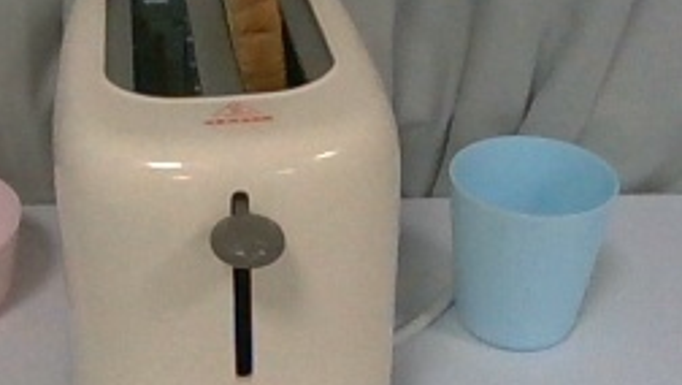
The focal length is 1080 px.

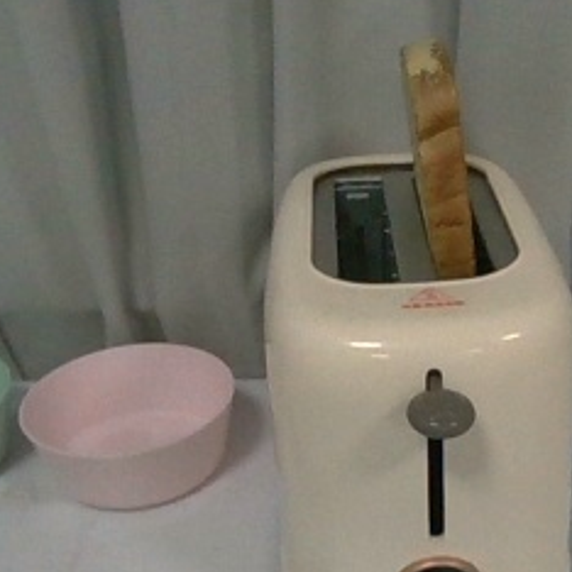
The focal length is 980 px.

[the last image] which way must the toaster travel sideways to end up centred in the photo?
left
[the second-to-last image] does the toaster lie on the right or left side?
left
